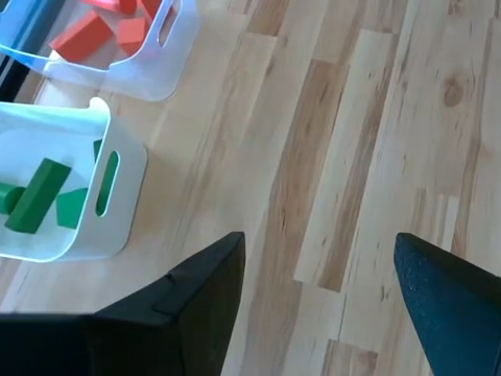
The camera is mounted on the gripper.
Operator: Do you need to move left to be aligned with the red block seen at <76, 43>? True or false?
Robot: true
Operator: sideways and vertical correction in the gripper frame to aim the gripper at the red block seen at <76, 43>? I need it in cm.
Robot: To center the red block seen at <76, 43> on the tool axis, the gripper moves 25.7 centimetres left and 8.3 centimetres up.
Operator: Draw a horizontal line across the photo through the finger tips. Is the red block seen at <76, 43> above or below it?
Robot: In the photo, the red block seen at <76, 43> is above the finger tips.
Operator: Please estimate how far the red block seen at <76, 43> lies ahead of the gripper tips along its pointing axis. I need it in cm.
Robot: The red block seen at <76, 43> is 31.1 centimetres ahead.
